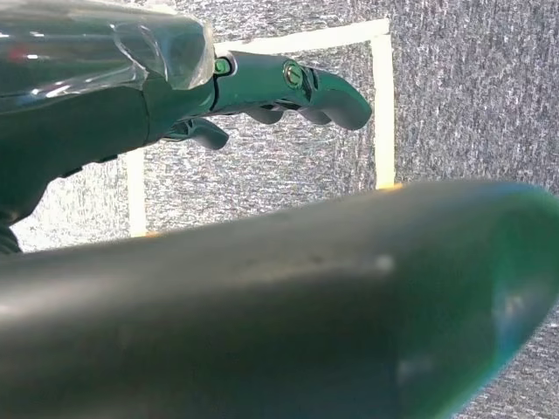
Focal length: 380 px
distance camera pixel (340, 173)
I'd say 14.7 inches.

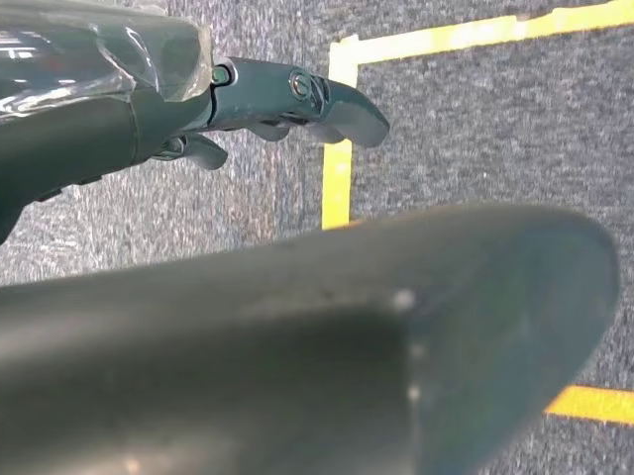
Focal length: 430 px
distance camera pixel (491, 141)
I'd say 6.8 inches.

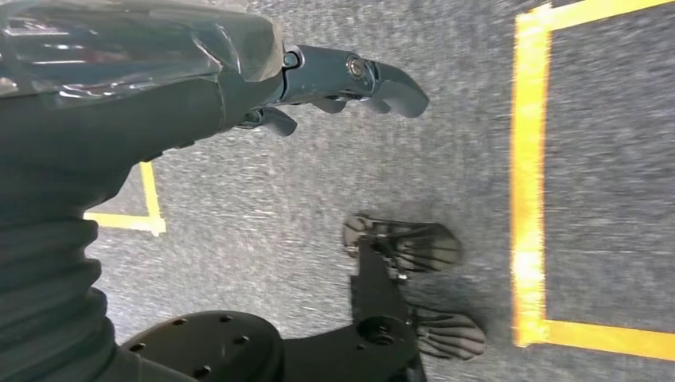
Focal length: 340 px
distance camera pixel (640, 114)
I'd say 5.2 inches.

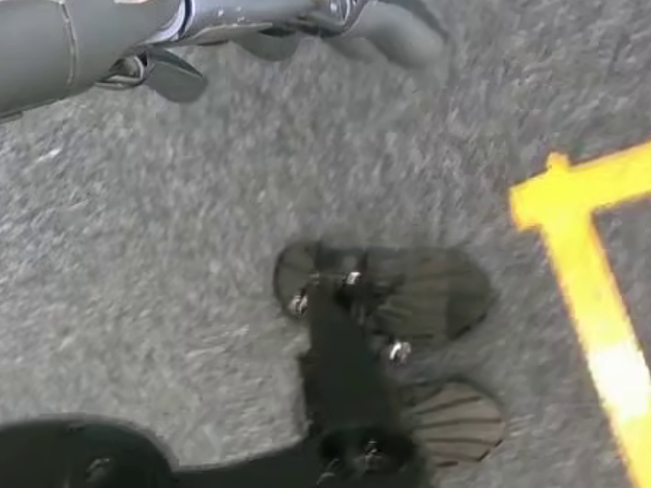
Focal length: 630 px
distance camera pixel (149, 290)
I'd say 9.4 inches.

